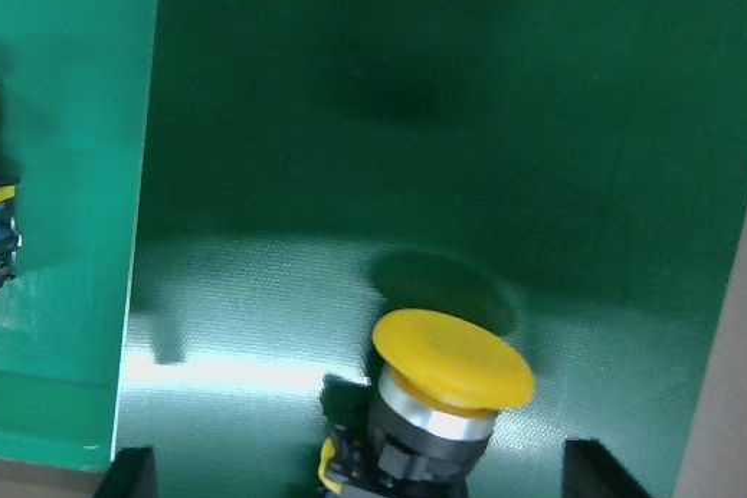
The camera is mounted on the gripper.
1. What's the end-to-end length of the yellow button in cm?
Approximately 3.9 cm.
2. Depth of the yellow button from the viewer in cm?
Approximately 15.3 cm.
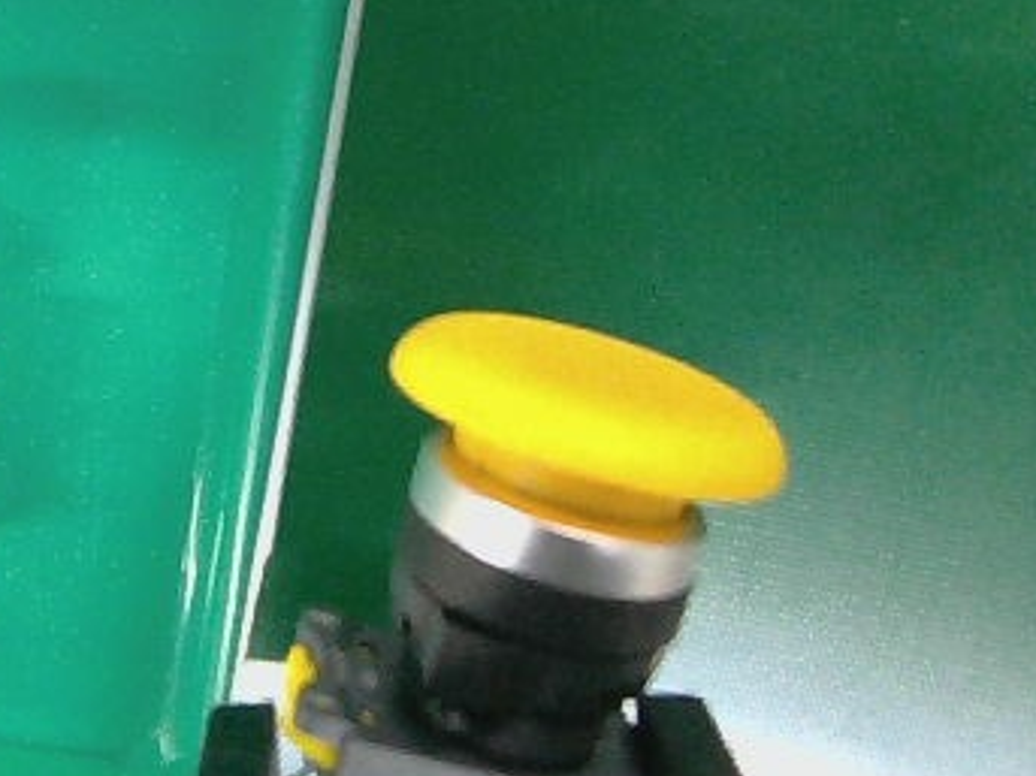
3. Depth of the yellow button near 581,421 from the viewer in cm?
Approximately 13.7 cm.
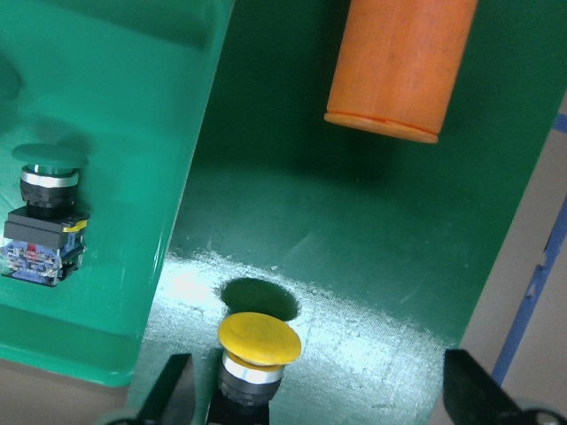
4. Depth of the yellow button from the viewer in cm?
Approximately 18.2 cm.
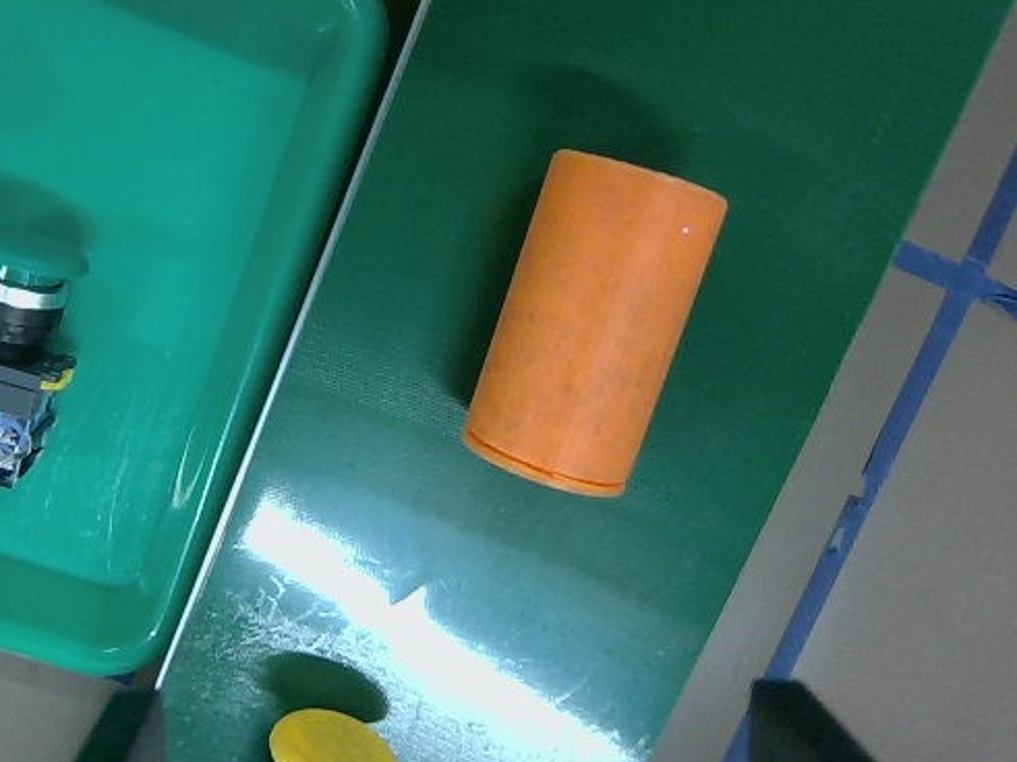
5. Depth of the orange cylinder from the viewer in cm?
Approximately 23.3 cm.
